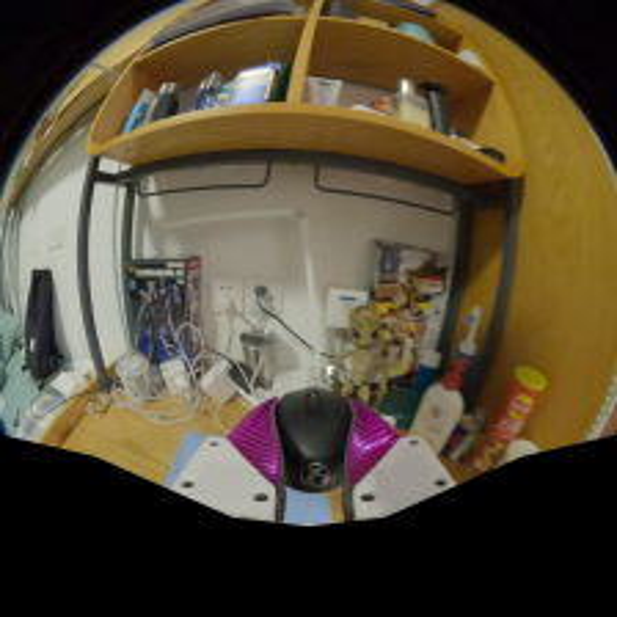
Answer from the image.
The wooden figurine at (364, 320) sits 0.472 meters from the camera.
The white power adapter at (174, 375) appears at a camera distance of 0.479 meters.
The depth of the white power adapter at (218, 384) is 0.467 meters.
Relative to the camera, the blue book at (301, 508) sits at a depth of 0.261 meters.
